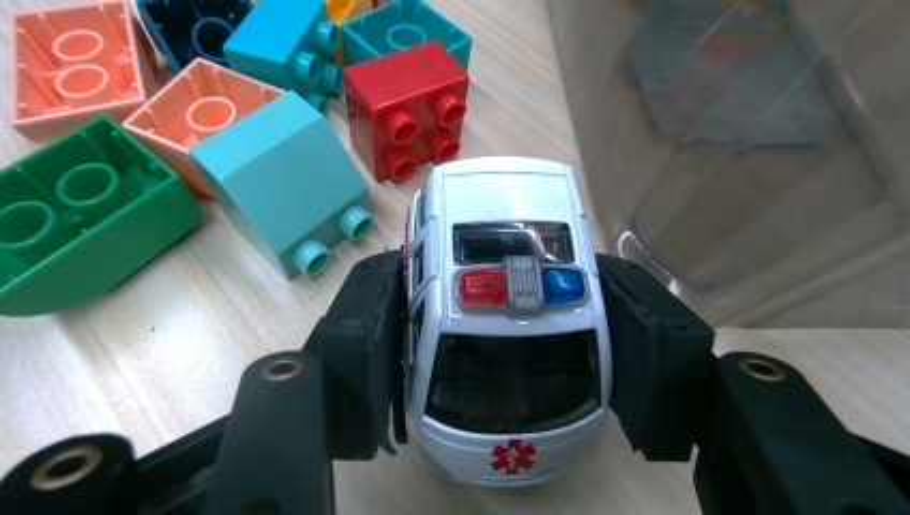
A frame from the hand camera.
1. In this photo, which way must the red block near (x=406, y=89) travel vertically to reach the white toy ambulance: up or down?
down
2. Is the white toy ambulance narrow enough to fit in a gripper that opens to 0.01 m? True or false?
false
3. From the camera's point of view, does the red block near (x=406, y=89) need to move closer or farther to get to the white toy ambulance?
closer
